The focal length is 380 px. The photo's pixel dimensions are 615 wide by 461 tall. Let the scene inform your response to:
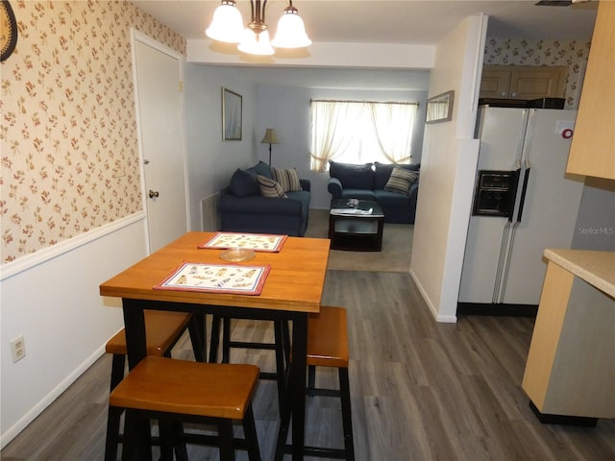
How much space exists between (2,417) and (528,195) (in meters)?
3.43

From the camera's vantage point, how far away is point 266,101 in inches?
273

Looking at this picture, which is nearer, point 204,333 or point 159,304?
point 159,304

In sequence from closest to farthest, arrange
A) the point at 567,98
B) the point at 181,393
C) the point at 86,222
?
the point at 181,393 < the point at 86,222 < the point at 567,98

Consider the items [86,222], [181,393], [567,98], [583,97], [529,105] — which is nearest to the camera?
[181,393]

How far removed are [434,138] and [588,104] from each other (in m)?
1.73

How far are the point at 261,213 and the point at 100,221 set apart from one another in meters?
2.18

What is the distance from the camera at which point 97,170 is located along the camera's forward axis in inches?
88.4

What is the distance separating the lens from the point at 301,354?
135 centimetres

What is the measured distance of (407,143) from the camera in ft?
22.4

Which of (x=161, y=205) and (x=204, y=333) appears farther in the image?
(x=161, y=205)

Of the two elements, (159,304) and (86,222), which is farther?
(86,222)

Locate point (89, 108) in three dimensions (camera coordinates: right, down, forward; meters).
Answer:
(-1.24, -0.70, 2.14)

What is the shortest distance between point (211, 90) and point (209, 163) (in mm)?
828

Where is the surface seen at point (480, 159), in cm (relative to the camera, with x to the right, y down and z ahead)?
(129, -53, 279)

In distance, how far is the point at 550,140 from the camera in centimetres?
275

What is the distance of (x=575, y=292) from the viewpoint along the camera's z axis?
5.56ft

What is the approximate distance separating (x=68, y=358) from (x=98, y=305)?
344 mm

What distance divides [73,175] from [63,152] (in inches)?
5.3

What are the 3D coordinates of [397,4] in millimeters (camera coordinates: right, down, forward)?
(566, -1425, 2365)

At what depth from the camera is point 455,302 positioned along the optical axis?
116 inches

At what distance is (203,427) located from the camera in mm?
1848

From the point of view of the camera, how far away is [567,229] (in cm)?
291
